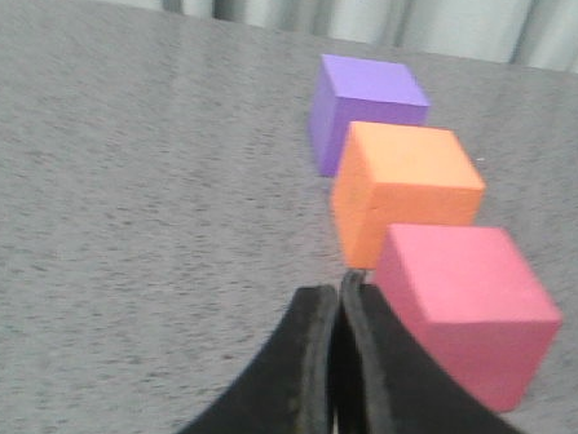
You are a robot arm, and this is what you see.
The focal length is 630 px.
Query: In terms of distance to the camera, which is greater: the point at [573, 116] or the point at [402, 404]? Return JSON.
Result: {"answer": "point at [573, 116]"}
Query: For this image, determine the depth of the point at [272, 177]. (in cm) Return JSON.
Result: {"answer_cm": 40.4}
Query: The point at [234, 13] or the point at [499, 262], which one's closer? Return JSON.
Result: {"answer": "point at [499, 262]"}
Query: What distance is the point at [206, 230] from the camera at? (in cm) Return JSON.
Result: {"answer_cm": 35.2}
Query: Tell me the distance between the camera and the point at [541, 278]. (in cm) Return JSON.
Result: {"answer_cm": 36.6}
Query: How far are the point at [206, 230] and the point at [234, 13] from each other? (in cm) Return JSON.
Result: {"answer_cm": 33.7}
